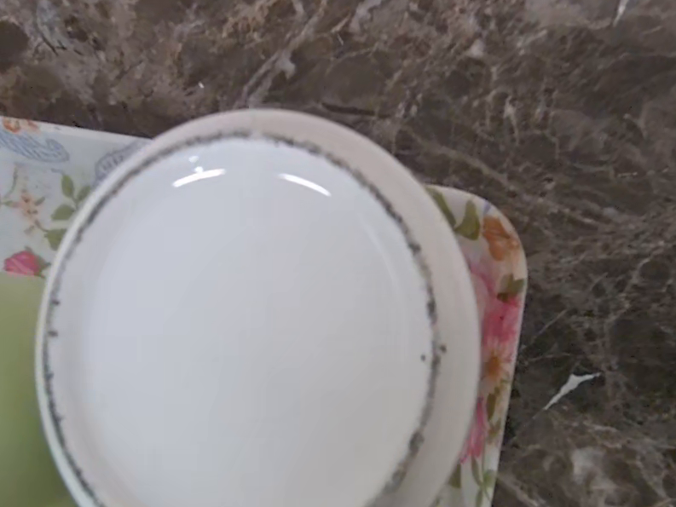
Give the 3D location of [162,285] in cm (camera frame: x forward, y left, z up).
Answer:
(10.1, 3.0, -0.6)

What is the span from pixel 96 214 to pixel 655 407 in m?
0.15

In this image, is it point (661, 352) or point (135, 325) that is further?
point (661, 352)

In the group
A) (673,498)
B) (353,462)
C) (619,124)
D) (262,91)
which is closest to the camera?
(353,462)

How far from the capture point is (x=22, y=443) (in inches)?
4.32

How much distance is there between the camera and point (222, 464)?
0.306ft

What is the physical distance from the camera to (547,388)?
0.532 feet

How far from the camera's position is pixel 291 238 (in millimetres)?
98

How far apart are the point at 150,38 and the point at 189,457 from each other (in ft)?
0.52

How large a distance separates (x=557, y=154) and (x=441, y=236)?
0.10 metres

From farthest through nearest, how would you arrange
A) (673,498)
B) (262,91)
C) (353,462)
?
(262,91)
(673,498)
(353,462)

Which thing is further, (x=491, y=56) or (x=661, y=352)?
(x=491, y=56)

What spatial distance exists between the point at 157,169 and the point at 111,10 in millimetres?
137

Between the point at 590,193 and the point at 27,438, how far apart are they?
156mm

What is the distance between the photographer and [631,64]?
175 mm

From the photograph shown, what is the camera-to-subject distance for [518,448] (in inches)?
6.33

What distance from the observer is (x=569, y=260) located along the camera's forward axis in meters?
0.17

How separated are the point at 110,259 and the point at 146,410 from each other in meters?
0.03

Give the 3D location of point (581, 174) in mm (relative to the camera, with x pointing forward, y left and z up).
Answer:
(172, -73, 21)

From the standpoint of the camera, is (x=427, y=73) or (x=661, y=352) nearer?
(x=661, y=352)

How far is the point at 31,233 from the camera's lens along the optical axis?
0.21 metres

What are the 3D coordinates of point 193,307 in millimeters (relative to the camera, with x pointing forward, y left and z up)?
(100, 24, -9)

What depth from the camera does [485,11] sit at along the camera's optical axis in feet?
0.62
